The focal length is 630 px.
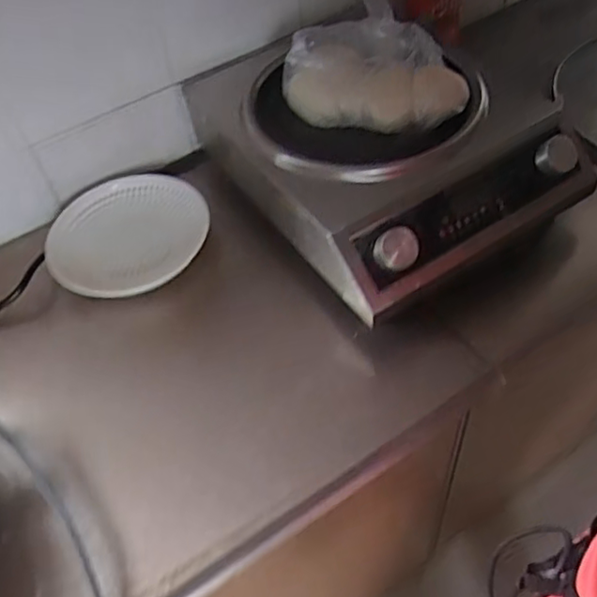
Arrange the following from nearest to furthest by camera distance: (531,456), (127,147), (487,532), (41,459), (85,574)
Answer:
(85,574) → (41,459) → (127,147) → (531,456) → (487,532)

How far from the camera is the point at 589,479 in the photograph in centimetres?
125.6

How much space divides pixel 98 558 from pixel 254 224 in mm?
449

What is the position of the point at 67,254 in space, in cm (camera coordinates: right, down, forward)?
(-27.7, -5.2, 75.0)

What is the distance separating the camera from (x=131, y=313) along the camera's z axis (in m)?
0.75

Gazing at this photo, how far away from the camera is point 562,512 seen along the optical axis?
48.67 inches

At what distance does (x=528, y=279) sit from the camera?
76.2cm

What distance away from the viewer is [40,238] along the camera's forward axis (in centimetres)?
82.8

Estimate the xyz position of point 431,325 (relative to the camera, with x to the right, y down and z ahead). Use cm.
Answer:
(15.0, 3.0, 70.8)

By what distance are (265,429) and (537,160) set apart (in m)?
0.41

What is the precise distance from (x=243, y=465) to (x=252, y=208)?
0.38m

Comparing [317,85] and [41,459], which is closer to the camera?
[41,459]

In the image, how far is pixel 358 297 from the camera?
0.62 metres

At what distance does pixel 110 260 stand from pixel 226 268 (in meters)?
0.14

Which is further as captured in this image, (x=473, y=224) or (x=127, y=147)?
(x=127, y=147)

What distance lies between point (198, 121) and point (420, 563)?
2.885 feet

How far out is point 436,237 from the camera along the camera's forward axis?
0.65 m

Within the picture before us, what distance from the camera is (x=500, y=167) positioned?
0.67 meters

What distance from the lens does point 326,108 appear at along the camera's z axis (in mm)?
735

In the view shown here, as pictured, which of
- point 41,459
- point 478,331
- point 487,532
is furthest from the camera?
point 487,532

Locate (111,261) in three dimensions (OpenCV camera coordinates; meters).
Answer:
(-0.225, -0.045, 0.753)

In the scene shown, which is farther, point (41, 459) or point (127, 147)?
point (127, 147)

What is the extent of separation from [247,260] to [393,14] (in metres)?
0.36
